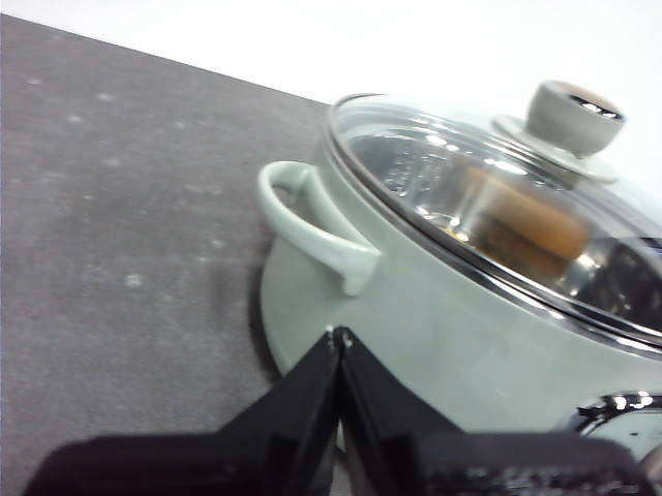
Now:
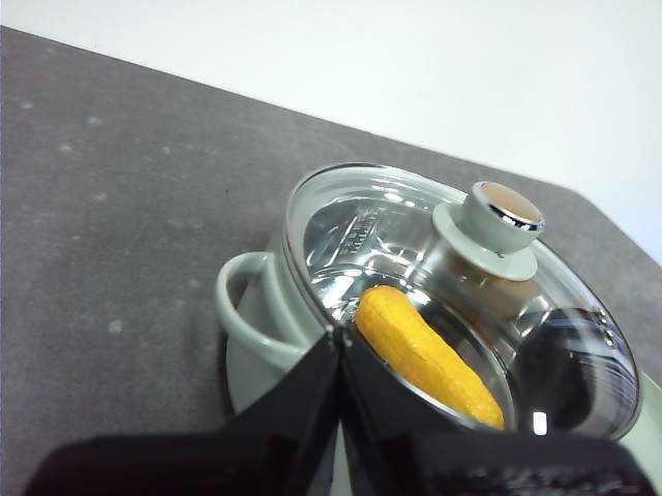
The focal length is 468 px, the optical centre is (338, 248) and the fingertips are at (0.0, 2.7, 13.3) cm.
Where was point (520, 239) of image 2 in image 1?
[602, 132]
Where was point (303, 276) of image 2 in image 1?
[359, 172]
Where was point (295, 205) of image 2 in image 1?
[336, 121]
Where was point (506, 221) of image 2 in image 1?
[588, 108]
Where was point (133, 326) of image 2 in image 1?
[153, 280]
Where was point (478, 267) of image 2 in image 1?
[557, 163]
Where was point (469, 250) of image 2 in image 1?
[544, 149]
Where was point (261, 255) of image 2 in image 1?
[301, 167]
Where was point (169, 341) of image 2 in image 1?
[193, 296]
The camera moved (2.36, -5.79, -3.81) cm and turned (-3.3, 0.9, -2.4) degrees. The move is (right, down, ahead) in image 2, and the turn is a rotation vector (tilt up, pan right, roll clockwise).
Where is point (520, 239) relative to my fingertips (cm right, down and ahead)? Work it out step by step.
In image 1: (602, 132)
Lens distortion: small
Corrected for the turn = (602, 132) rotated by (3.3, -0.9, 2.4) degrees = (602, 115)
Parallax in y = 115 − 239 = -124 px
Pixels from centre = 115 − 248 = -133 px
Depth = (focal length × move down − pixels from centre × move ahead) / parallax = (468 × (-5.79) − (-133) × (-3.81)) / (-124) = (-2709.72 − 506.73) / (-124) = -3216.45 / (-124) = 25.9 cm
Right of the camera = (x − centre x) × depth / focal length = (520 − 338) × 25.9 / 468 = 10.1 cm
Down from the camera = (y − centre y) × depth / focal length = (239 − 248) × 25.9 / 468 = -0.5 cm
Offset = (right, down, depth) − fingertips = (10.1, -0.5, 25.9) − (0.0, 2.7, 13.3) = (10.1, -3.2, 12.6) cm
Would the fingertips close on that exact spot? no
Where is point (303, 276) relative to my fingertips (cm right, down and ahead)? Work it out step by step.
In image 1: (359, 172)
Lens distortion: small
Corrected for the turn = (359, 172) rotated by (3.3, -0.9, 2.4) degrees = (356, 145)
Parallax in y = 145 − 276 = -131 px
Pixels from centre = 145 − 248 = -103 px
Depth = (focal length × move down − pixels from centre × move ahead) / parallax = (468 × (-5.79) − (-103) × (-3.81)) / (-131) = (-2709.72 − 392.43) / (-131) = -3102.15 / (-131) = 23.7 cm
Right of the camera = (x − centre x) × depth / focal length = (303 − 338) × 23.7 / 468 = -1.8 cm
Down from the camera = (y − centre y) × depth / focal length = (276 − 248) × 23.7 / 468 = 1.4 cm
Offset = (right, down, depth) − fingertips = (-1.8, 1.4, 23.7) − (0.0, 2.7, 13.3) = (-1.8, -1.3, 10.4) cm
Would the fingertips close on that exact spot? no
